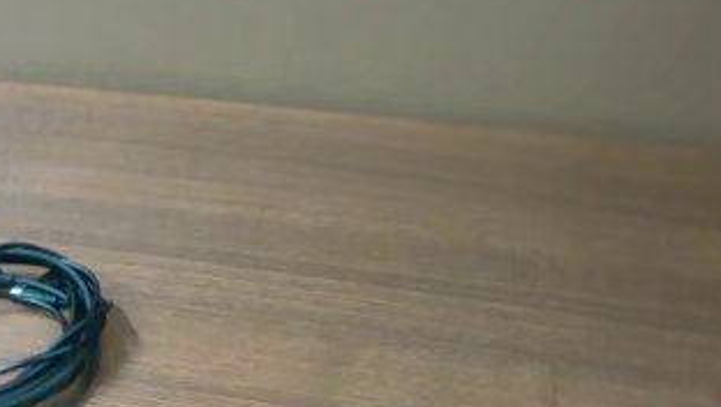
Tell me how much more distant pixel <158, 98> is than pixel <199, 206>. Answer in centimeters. 14.8 cm.
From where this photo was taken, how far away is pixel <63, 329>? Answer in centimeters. 37.5 cm.
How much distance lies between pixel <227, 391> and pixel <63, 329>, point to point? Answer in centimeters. 9.4 cm.
